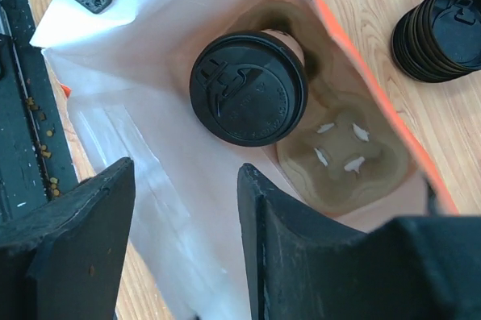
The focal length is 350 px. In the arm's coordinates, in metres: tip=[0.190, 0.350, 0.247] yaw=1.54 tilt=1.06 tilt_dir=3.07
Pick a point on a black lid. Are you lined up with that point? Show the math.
Black lid: at (229, 86)
Going straight down, the gripper lands at: (182, 172)
Offset right in the image ≈ 0.032 m
Offset up in the image ≈ 0.060 m
Image right, in the arm's axes = (cos(yaw), sin(yaw)) = (cos(1.54), sin(1.54)) = (0.031, 1.000)
Image up, in the arm's axes = (-sin(yaw), cos(yaw)) = (-1.000, 0.031)
Move = offset right × image right + offset up × image up = 0.032 × (0.031, 1.000) + 0.060 × (-1.000, 0.031) = (-0.059, 0.034) m
New position = tip + move = (0.190, 0.350) + (-0.059, 0.034) = (0.131, 0.384) m
Distance to move = √((-0.059)² + 0.034²) = 0.068 m
Lined up (within 0.02 m)? 0.068 ≥ 0.02, so no
